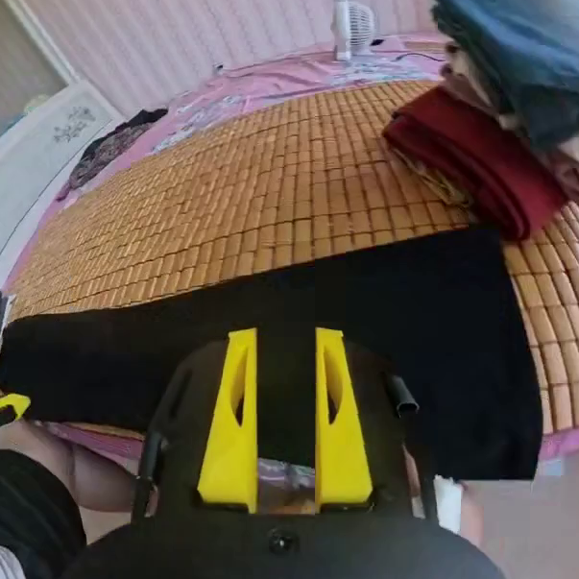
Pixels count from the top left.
I'm trying to tell which is farther from the camera, point (459,141) or point (102,269). Reply in plain English.
Point (102,269), by depth.
What's farther from the viewpoint: point (429,370) or point (248,132)? Reply in plain English.
Point (248,132) sits farther back.
How far is point (96,478) from where the picture was taken? Report lengths in mm. Reply in plain English.
The camera is 460 millimetres from point (96,478).
If I drew a straight line from point (384,349) to point (248,132), how long would it be? Report lengths in mm. Reply in plain English.
It's about 700 millimetres.
Checking: how far is point (384,349) from my camera right now? Report lengths in mm. Reply in plain English.
Point (384,349) sits about 255 millimetres away.
How far back from the lens is point (301,316)? Report lengths in mm. Reply in plain English.
I'd estimate 304 millimetres.
